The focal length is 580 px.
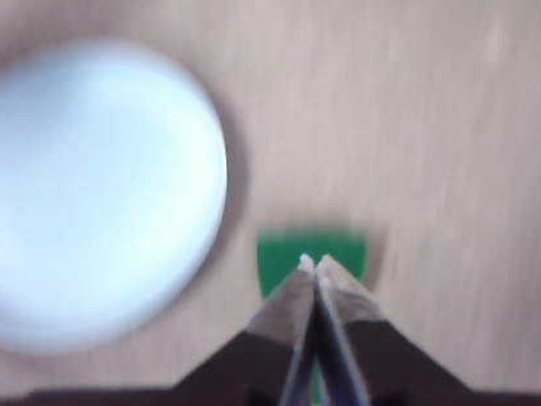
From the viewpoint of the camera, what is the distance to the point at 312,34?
0.45 meters

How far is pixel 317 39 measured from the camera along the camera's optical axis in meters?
0.45

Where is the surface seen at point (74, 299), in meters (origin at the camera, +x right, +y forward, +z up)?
(-0.123, 0.387, -0.061)

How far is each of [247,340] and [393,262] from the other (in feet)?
0.96

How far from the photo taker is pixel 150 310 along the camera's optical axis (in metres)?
0.38

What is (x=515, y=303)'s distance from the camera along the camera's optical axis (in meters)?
0.36

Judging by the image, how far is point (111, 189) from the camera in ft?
1.36

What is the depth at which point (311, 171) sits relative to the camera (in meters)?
0.41

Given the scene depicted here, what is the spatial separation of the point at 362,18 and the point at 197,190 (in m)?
0.19

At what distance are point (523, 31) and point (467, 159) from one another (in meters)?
0.12

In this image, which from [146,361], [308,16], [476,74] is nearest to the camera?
[146,361]

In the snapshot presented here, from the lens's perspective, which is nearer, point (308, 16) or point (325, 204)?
point (325, 204)

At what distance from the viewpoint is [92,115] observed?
17.16 inches

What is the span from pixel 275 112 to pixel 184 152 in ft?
0.24

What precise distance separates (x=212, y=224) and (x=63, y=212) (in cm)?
10.7

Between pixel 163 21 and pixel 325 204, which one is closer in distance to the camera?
pixel 325 204

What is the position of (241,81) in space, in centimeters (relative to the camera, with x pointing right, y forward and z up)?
(-2.2, 44.1, 9.2)

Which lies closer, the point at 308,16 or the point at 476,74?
the point at 476,74

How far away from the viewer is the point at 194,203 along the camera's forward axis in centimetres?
39.9

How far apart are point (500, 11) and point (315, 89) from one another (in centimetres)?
15.9

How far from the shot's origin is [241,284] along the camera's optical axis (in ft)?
1.26

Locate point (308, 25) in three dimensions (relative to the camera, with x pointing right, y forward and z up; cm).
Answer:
(3.0, 45.3, 14.0)

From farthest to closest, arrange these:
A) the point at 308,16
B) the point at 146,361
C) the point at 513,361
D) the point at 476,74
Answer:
the point at 308,16, the point at 476,74, the point at 146,361, the point at 513,361
